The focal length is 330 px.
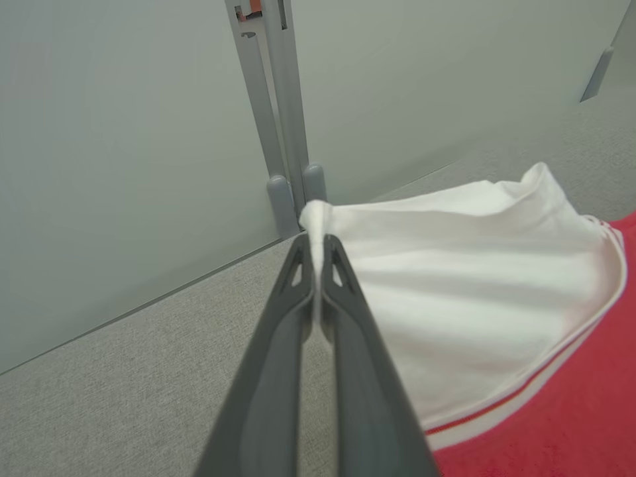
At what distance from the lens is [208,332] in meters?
0.25

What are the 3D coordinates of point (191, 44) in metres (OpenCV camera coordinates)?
(-0.157, -0.240, 0.382)

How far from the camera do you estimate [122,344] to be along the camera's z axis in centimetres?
25.8

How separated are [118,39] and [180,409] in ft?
1.28

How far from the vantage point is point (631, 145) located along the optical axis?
0.39 metres

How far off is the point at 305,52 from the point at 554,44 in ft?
1.90

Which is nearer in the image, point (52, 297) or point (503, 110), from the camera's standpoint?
point (52, 297)

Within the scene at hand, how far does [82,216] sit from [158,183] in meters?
0.12

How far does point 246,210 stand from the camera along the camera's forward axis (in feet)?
1.94

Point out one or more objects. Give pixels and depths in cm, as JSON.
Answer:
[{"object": "pale grey panel", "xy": [49, 133], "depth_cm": 37.0}]

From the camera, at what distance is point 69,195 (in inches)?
16.82

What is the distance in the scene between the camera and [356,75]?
1.665 ft

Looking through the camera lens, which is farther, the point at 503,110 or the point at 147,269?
the point at 503,110

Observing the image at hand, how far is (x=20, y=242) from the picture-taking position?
434 millimetres

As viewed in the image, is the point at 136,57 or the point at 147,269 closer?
the point at 136,57

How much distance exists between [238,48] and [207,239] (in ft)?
1.07

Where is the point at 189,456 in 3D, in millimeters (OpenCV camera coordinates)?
(-76, 130, 190)

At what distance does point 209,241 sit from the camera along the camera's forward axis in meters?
0.60
